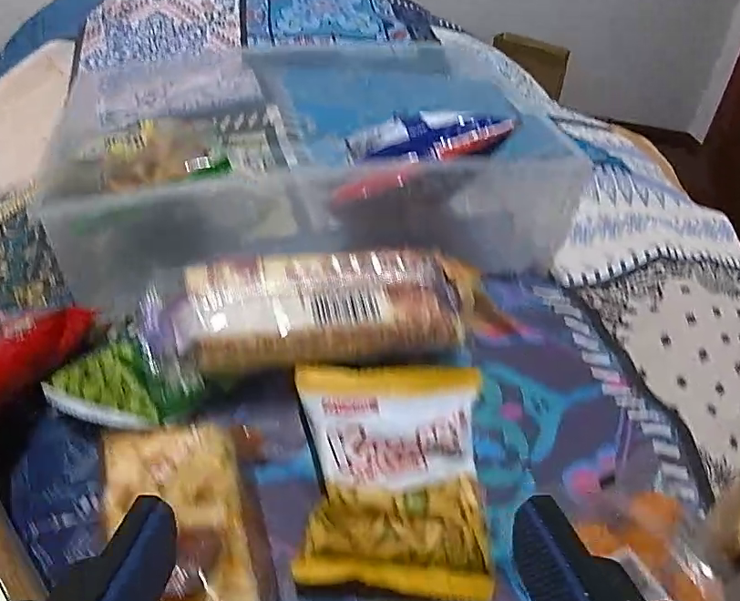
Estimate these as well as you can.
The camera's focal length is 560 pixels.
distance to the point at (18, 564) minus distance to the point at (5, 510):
-3.0 cm
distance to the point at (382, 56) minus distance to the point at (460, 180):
10.4 cm
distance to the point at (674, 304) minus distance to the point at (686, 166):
-168.7 cm
